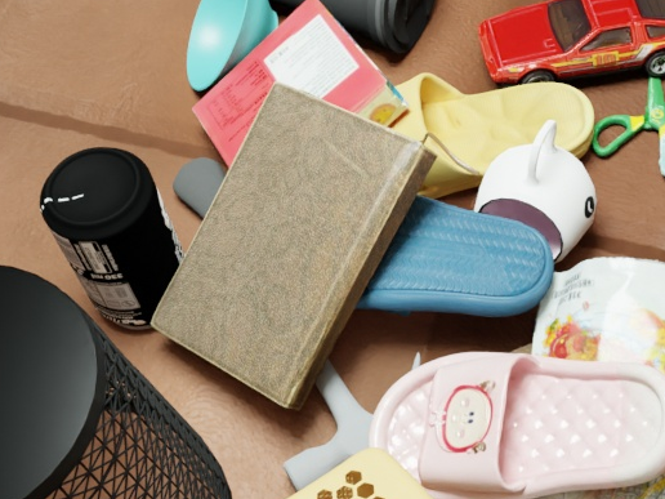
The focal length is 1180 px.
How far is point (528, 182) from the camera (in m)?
0.86
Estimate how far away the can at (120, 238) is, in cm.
88.0
